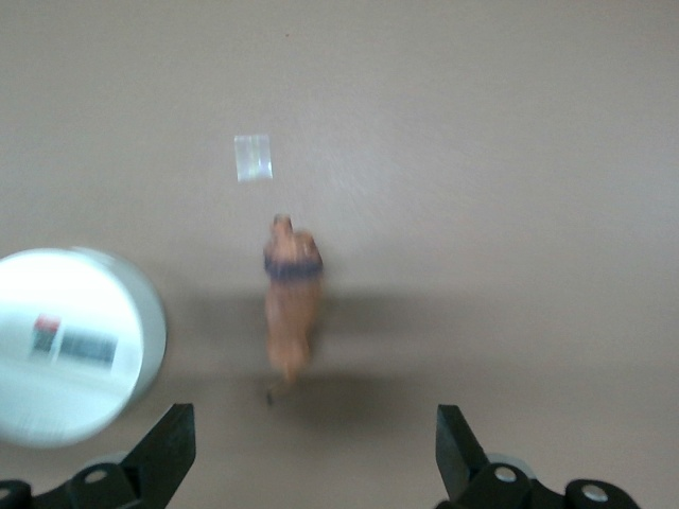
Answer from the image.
Estimate the distance from the camera to the disc seen at x=70, y=346. I need it in metres.
0.259m
Estimate how far from the lens the point at x=354, y=164 is. I need it in metres.
0.286m
Tell me the distance from the viewpoint to the point at x=434, y=311. I need it in metres.
0.293m
